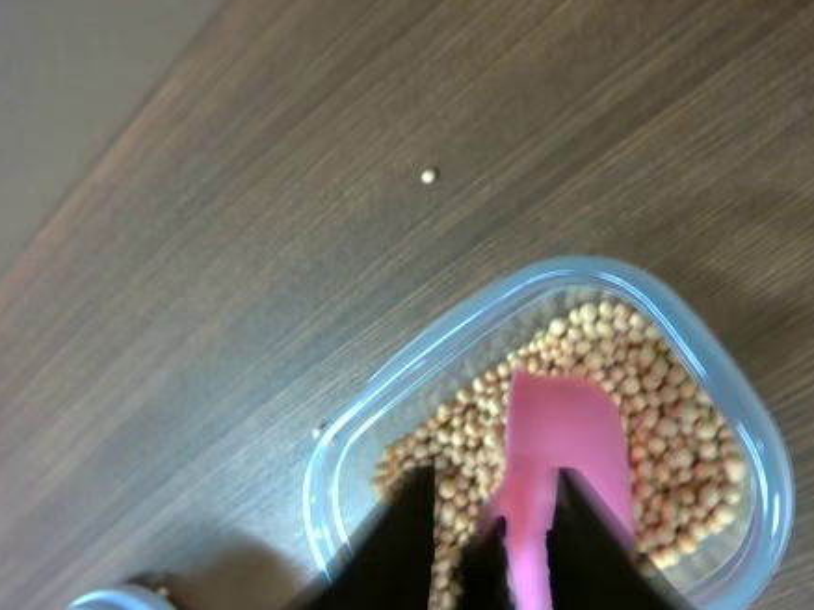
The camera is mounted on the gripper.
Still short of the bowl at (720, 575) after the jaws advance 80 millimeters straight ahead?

no

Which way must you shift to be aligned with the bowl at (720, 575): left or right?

Going by the photo, right.

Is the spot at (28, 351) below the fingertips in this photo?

No.

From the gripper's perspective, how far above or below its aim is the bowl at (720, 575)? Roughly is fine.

Estimate: 75 millimeters down.

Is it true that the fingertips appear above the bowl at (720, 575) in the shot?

Yes.

